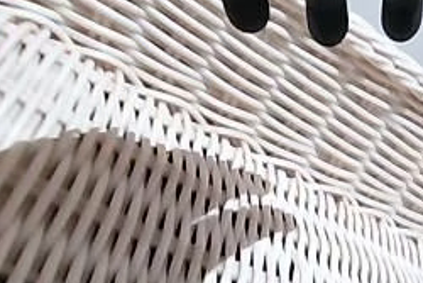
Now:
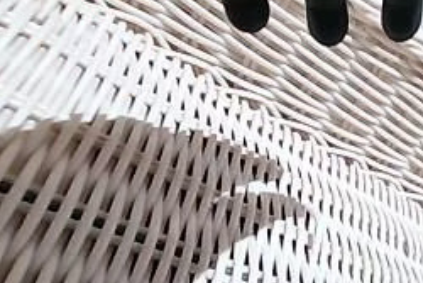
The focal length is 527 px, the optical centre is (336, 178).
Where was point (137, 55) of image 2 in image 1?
[106, 95]
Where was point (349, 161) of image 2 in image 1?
[337, 198]
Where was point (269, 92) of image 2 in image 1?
[252, 128]
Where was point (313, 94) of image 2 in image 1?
[299, 129]
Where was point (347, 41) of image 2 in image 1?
[334, 73]
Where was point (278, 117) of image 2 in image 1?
[261, 154]
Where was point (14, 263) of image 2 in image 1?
out of view
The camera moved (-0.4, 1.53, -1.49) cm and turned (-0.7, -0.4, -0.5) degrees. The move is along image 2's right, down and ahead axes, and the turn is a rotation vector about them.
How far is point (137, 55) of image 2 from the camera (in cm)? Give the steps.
Match in image 1: (106, 95)
Lens distortion: small
Without the rotation = (106, 95) rotated by (0.7, 0.4, 0.5) degrees = (111, 87)
Disparity in y = 87 - 55 = 32 px
Pixels from centre = 87 - 178 = -91 px
Depth = (focal length * move down - pixels from centre * move ahead) / disparity = (527 * 1.53 - (-91) * (-1.49)) / 32 = (806.31 - 135.59) / 32 = 670.72 / 32 = 21.0 cm
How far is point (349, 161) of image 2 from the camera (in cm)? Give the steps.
Match in image 1: (337, 198)
Lens distortion: small
Without the rotation = (337, 198) rotated by (0.7, 0.4, 0.5) degrees = (341, 192)
Disparity in y = 192 - 161 = 31 px
Pixels from centre = 192 - 178 = 14 px
Depth = (focal length * move down - pixels from centre * move ahead) / disparity = (527 * 1.53 - 14 * (-1.49)) / 31 = (806.31 - (-20.86)) / 31 = 827.17 / 31 = 26.7 cm
